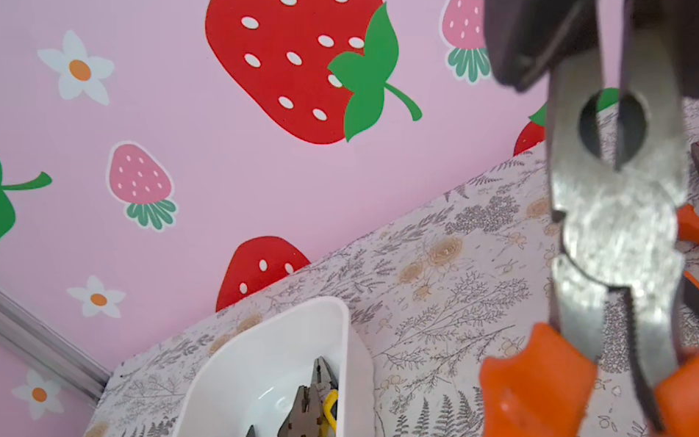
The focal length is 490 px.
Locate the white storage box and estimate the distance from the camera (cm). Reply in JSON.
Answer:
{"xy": [254, 374], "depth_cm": 45.9}

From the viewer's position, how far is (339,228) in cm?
63.7

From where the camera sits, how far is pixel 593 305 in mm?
68

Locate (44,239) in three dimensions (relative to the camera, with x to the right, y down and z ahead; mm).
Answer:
(-344, 30, 672)

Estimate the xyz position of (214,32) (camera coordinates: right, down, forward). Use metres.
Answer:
(-0.123, -0.166, 0.562)

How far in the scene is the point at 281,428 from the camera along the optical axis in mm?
401

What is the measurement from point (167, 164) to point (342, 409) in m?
0.395

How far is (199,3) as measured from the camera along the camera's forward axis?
0.553 m

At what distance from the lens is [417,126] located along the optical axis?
58.0 centimetres

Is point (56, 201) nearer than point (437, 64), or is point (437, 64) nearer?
point (437, 64)

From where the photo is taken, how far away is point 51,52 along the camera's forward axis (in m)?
0.583

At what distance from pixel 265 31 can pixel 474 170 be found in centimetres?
25.8

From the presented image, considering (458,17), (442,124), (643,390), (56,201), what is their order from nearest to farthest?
(643,390) → (458,17) → (442,124) → (56,201)

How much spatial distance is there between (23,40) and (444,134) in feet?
1.359

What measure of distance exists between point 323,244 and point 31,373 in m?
0.393

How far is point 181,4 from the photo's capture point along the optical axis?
0.555 m

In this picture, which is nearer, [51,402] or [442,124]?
[442,124]

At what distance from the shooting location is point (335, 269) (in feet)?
1.896
